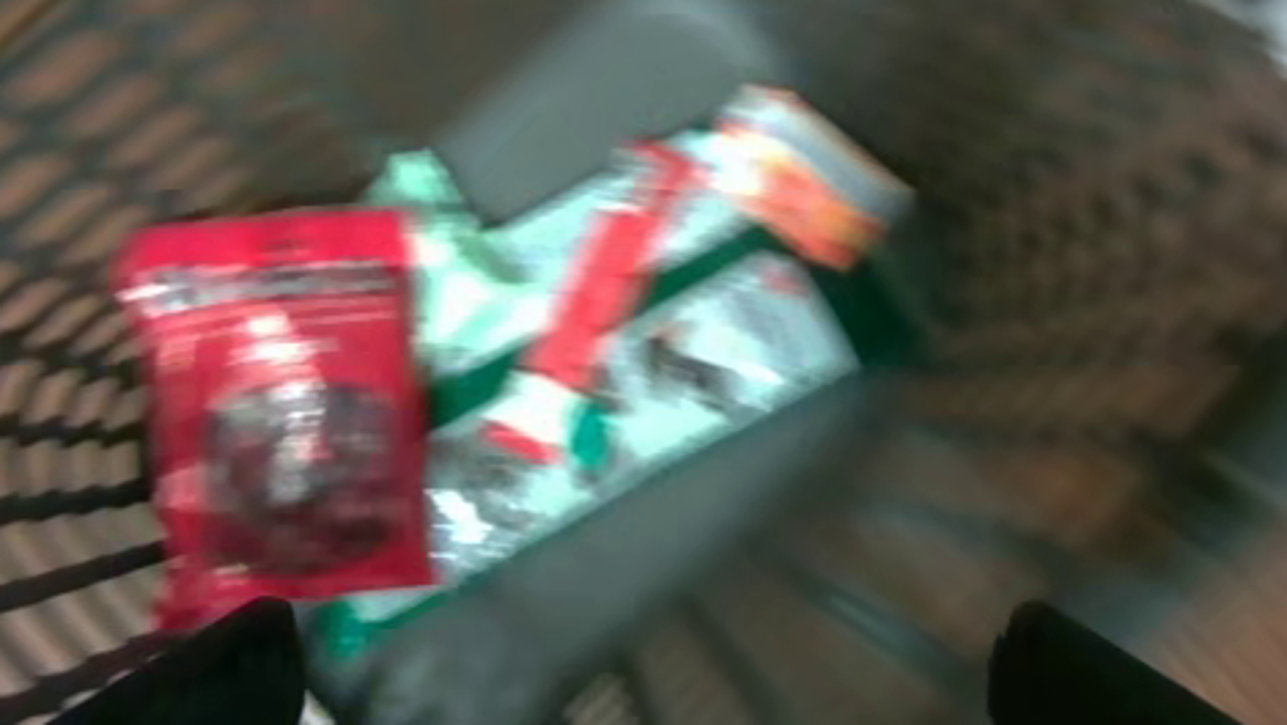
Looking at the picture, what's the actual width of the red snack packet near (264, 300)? 10.2 centimetres
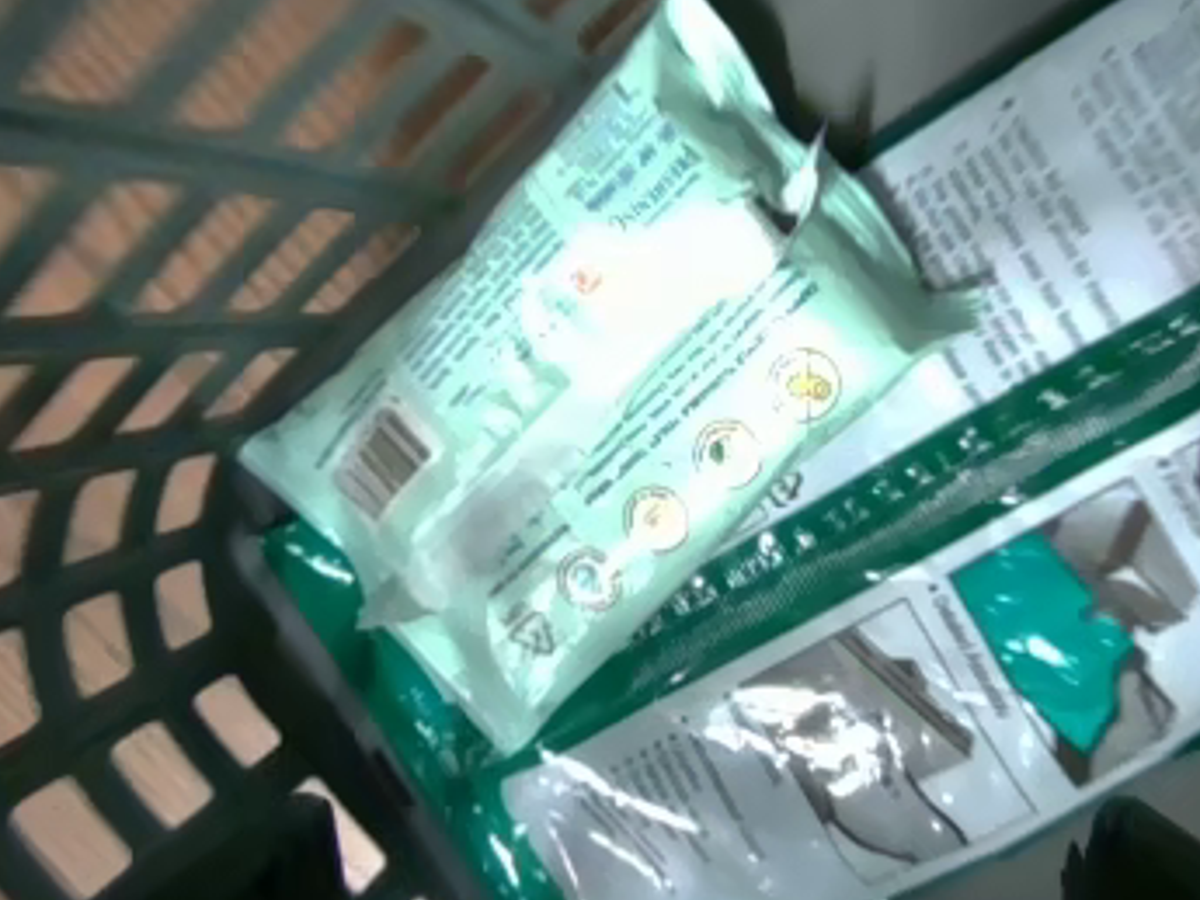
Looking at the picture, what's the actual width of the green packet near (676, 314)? 7.1 centimetres
